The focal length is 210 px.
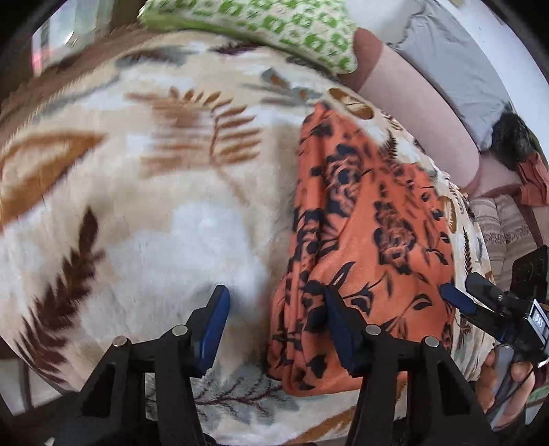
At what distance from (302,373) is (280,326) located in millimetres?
33

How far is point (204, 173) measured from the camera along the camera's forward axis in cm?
14.5

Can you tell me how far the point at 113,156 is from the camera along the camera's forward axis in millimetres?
124

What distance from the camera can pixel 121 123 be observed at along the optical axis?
138 millimetres

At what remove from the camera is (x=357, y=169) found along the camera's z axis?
0.514 ft

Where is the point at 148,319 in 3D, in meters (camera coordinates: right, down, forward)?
(-0.073, 0.049, 0.101)

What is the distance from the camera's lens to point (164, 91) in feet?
0.576

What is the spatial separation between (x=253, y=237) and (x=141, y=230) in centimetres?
7.5

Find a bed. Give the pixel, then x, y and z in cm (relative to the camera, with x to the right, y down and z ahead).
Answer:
[144,213], at (-8.4, -1.5, 11.8)

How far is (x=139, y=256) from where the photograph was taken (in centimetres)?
11.0

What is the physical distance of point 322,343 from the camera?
0.098 metres

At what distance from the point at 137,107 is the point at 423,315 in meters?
0.337

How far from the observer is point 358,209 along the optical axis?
0.145m

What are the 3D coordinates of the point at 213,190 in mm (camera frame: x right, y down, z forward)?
(-41, -31, 140)

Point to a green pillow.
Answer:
[274,27]

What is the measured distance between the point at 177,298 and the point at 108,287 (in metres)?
0.047

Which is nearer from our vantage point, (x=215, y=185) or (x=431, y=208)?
(x=215, y=185)

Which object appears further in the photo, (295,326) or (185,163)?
(185,163)
